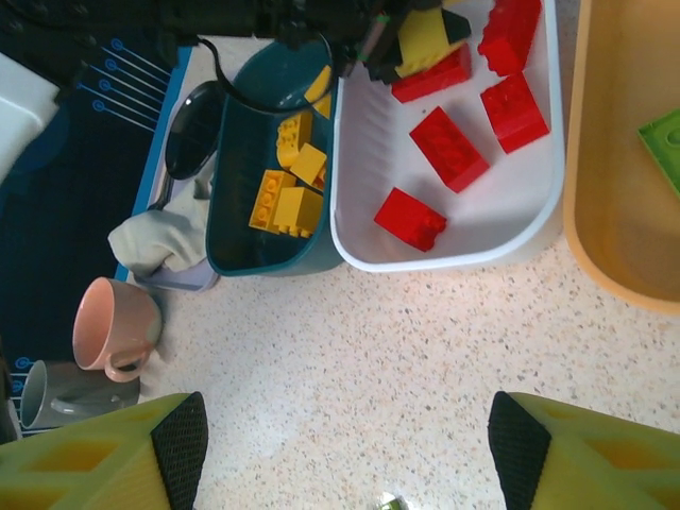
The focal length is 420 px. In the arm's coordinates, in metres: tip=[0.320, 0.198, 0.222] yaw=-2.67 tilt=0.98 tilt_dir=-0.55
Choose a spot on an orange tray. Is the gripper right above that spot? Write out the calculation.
Orange tray: at (622, 206)
Spot straight below the gripper: (562, 402)
Error right in the image ≈ 0.054 m
Error up in the image ≈ 0.113 m
Image right, in the arm's axes = (cos(yaw), sin(yaw)) = (cos(-2.67), sin(-2.67)) = (-0.891, -0.454)
Image up, in the arm's axes = (-sin(yaw), cos(yaw)) = (0.454, -0.891)
Move = error right × image right + error up × image up = 0.054 × (-0.891, -0.454) + 0.113 × (0.454, -0.891) = (0.003, -0.125) m
Goal = tip + move = (0.320, 0.198) + (0.003, -0.125) = (0.323, 0.073) m
Distance to move = √(0.003² + (-0.125)²) = 0.125 m
Lined up (within 0.02 m)? 0.125 ≥ 0.02, so no
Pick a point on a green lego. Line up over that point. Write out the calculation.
Green lego: at (660, 135)
Spot straight below the gripper: (562, 402)
Error right in the image ≈ 0.080 m
Error up in the image ≈ 0.146 m
Image right, in the arm's axes = (cos(yaw), sin(yaw)) = (cos(-2.67), sin(-2.67)) = (-0.891, -0.454)
Image up, in the arm's axes = (-sin(yaw), cos(yaw)) = (0.454, -0.891)
Move = error right × image right + error up × image up = 0.080 × (-0.891, -0.454) + 0.146 × (0.454, -0.891) = (-0.005, -0.166) m
Goal = tip + move = (0.320, 0.198) + (-0.005, -0.166) = (0.315, 0.032) m
Distance to move = √((-0.005)² + (-0.166)²) = 0.166 m
Lined up already (within 0.02 m)? 0.166 ≥ 0.02, so no
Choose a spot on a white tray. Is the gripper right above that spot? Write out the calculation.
White tray: at (506, 217)
Spot straight below the gripper: (562, 402)
Error right in the image ≈ -0.015 m
Error up in the image ≈ 0.125 m
Image right, in the arm's axes = (cos(yaw), sin(yaw)) = (cos(-2.67), sin(-2.67)) = (-0.891, -0.454)
Image up, in the arm's axes = (-sin(yaw), cos(yaw)) = (0.454, -0.891)
Move = error right × image right + error up × image up = -0.015 × (-0.891, -0.454) + 0.125 × (0.454, -0.891) = (0.070, -0.105) m
Goal = tip + move = (0.320, 0.198) + (0.070, -0.105) = (0.390, 0.093) m
Distance to move = √(0.070² + (-0.105)²) = 0.126 m
Lined up (within 0.02 m)? 0.126 ≥ 0.02, so no
